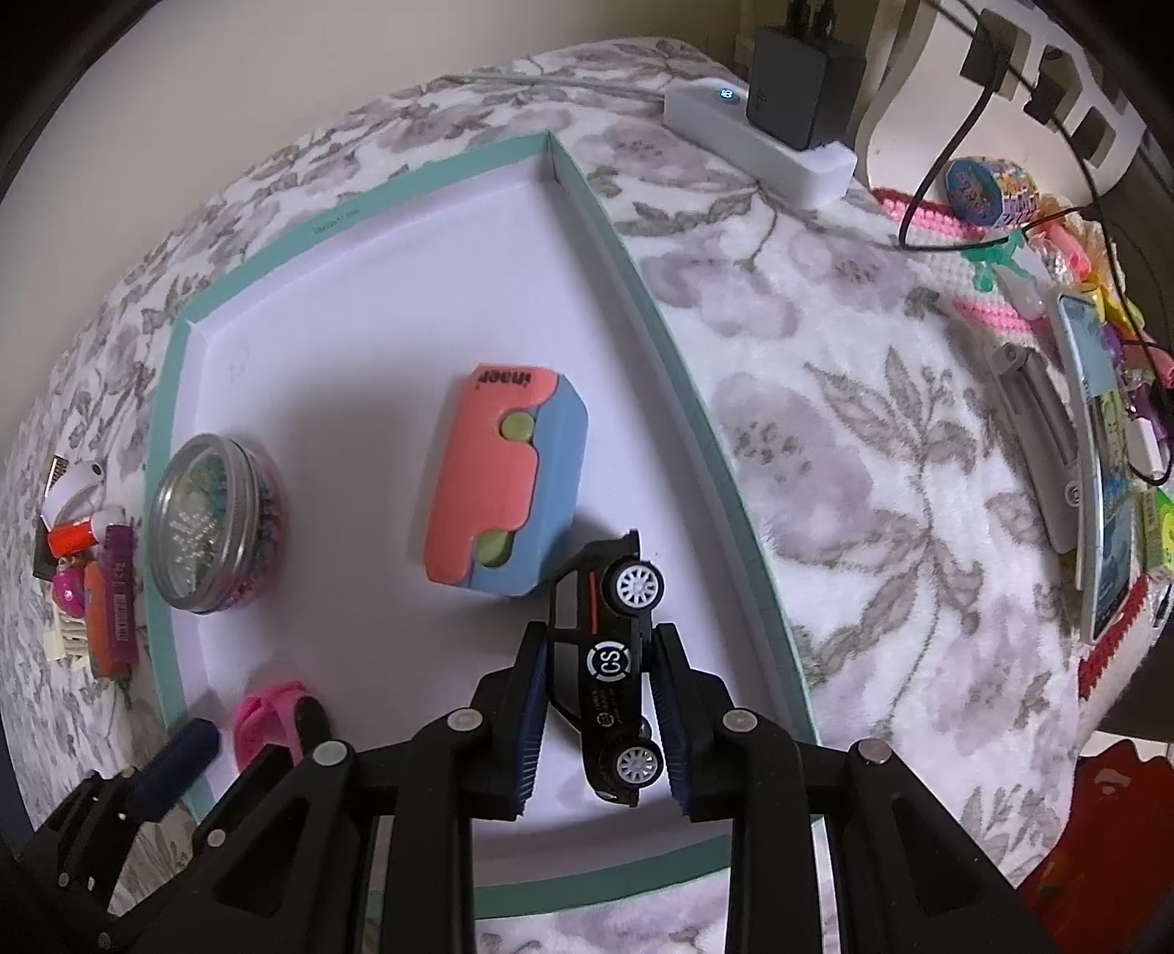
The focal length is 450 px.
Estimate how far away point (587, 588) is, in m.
0.109
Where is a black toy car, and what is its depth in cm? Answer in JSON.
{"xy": [613, 660], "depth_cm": 10.4}
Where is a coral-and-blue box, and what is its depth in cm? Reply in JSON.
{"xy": [507, 483], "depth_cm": 12.7}
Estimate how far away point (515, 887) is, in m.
0.105
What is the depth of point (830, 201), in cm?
18.0
